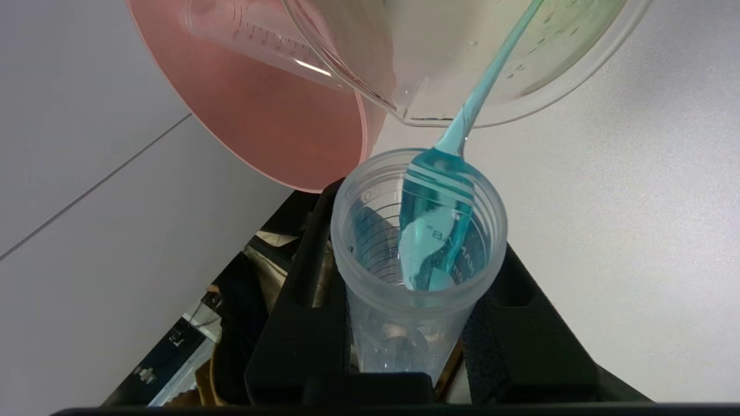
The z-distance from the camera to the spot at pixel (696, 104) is 159 millimeters.
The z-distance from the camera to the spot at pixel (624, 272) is 248 millimeters.
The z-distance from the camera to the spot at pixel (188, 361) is 2209 millimeters.
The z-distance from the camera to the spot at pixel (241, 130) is 248 millimeters.
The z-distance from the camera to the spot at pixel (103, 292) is 412 millimeters.
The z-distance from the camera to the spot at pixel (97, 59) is 261 millimeters.
